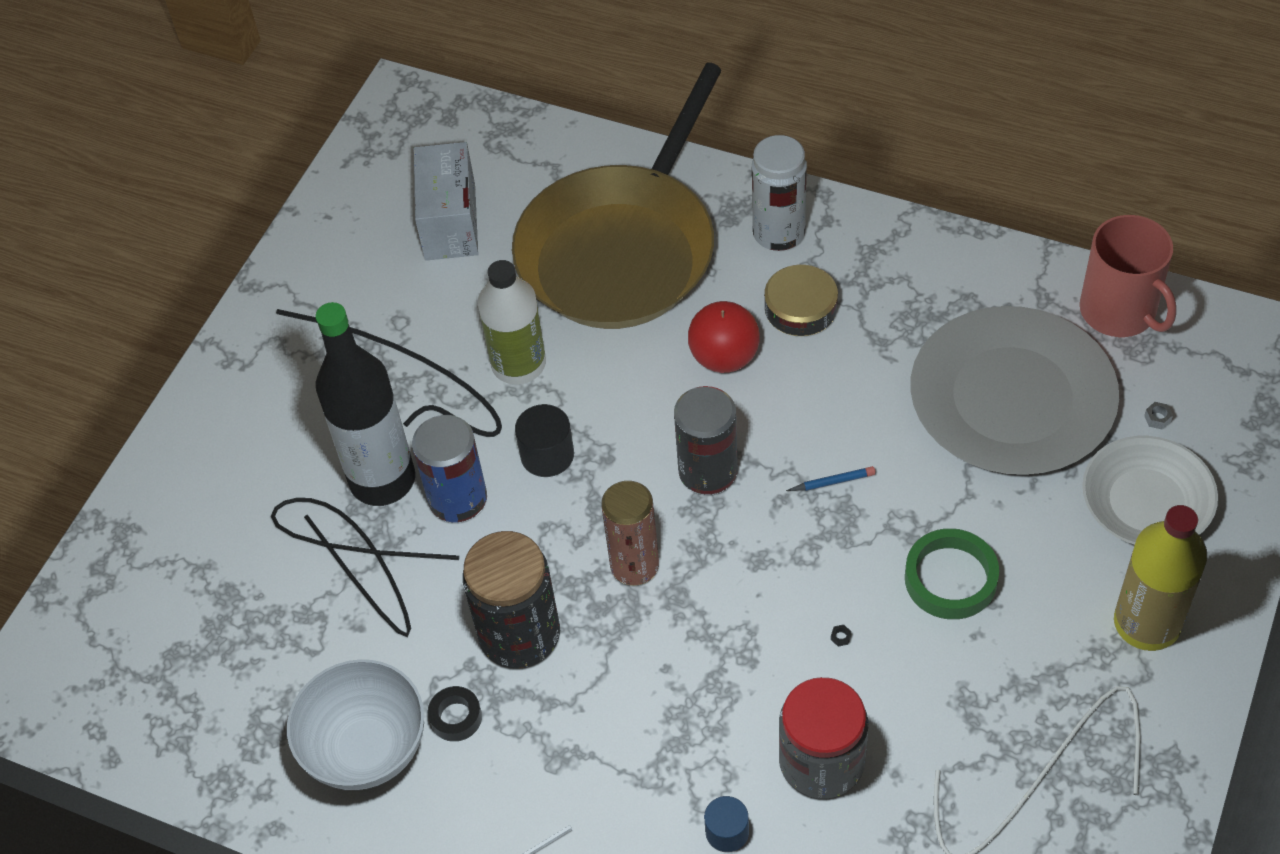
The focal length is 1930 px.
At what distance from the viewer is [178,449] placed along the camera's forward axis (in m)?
2.198

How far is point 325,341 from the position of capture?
193.2 centimetres

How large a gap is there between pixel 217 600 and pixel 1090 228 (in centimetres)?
162.8

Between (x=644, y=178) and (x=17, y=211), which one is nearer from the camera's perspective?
(x=644, y=178)

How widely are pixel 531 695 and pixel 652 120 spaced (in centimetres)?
151.1

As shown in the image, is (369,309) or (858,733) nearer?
(858,733)

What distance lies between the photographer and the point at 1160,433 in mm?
2133

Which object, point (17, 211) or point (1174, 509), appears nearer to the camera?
point (1174, 509)

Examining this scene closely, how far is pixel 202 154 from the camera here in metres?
3.289

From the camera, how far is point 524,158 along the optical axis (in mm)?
2417

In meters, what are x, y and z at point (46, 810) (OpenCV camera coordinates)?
(-0.495, 0.320, 1.607)

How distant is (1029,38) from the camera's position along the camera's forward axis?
10.921 ft

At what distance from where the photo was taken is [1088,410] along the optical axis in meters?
2.143

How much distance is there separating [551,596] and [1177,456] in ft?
2.307

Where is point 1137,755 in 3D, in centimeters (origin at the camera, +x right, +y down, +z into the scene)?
(49.5, 32.7, 191.7)

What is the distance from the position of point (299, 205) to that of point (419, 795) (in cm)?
81.5

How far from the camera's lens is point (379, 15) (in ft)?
11.333

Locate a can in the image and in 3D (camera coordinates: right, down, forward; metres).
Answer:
(630, 532), at (-0.010, 0.108, 1.968)
